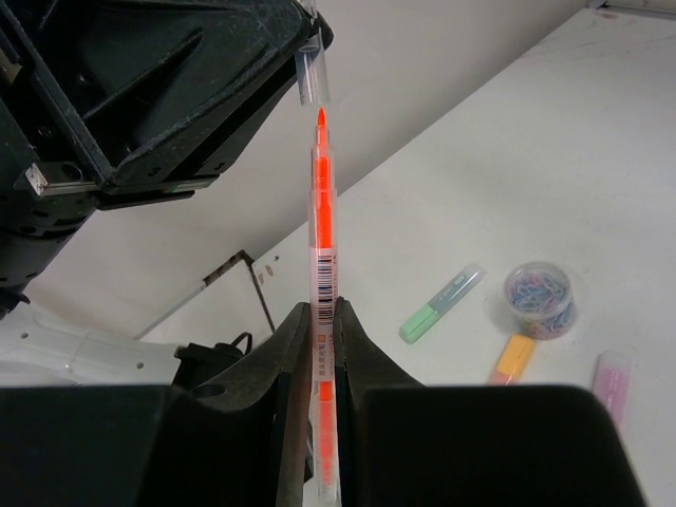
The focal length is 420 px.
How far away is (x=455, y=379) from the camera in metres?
0.427

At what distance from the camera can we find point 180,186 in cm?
16.5

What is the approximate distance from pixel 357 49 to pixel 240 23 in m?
0.550

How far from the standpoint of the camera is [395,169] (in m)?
0.671

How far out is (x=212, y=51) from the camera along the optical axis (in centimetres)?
13.1

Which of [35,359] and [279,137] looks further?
[279,137]

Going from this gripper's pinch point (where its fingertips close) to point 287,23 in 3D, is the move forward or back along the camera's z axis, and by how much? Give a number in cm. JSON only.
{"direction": "back", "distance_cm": 2.7}

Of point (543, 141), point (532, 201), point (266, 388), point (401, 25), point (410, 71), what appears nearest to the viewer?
point (266, 388)

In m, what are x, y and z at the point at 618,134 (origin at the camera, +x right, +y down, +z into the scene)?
(0.338, -0.148, 0.500)

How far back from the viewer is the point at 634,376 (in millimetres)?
351

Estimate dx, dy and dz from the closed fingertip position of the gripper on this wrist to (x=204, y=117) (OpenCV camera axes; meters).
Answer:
(-0.038, -0.063, -0.016)

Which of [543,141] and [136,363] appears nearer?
[136,363]

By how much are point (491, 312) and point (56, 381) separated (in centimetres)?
44.5

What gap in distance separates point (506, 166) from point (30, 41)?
0.536 meters

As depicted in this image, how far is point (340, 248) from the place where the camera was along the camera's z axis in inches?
24.71

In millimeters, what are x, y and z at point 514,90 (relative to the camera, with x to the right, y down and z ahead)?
(271, -257, 640)

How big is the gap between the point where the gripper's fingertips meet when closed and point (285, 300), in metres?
0.482

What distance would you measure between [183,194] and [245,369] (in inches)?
4.31

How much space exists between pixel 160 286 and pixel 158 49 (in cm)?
66.1

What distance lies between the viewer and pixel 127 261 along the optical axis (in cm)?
68.2

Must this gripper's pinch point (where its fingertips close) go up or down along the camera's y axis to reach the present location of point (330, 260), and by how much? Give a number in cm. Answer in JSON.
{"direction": "up", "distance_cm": 1.8}

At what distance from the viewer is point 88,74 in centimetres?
14.4

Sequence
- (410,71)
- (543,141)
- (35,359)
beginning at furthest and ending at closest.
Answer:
1. (410,71)
2. (543,141)
3. (35,359)

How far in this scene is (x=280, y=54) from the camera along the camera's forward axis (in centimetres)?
12.5

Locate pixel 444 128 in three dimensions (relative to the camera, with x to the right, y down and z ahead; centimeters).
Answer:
(16.8, -20.6, 67.1)

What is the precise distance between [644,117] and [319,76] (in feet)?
1.743

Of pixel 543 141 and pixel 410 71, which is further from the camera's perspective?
pixel 410 71
